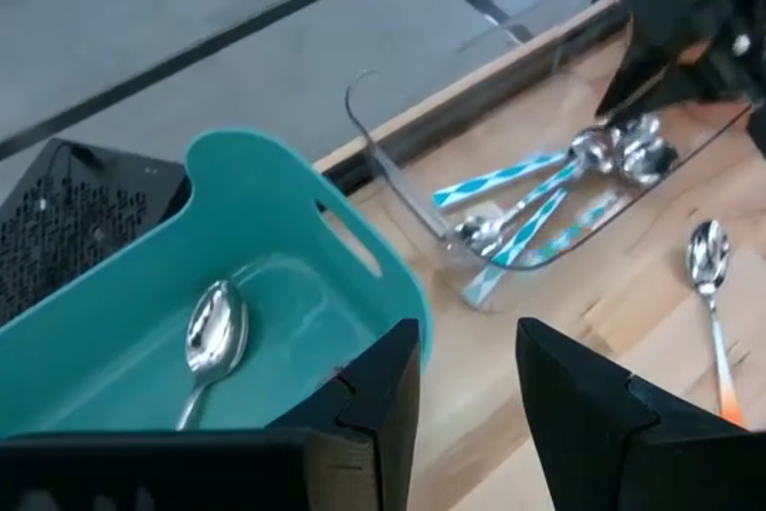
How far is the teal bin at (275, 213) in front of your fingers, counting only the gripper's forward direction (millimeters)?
Roughly 197 mm
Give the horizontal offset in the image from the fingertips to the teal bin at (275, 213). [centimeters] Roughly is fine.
11 cm left
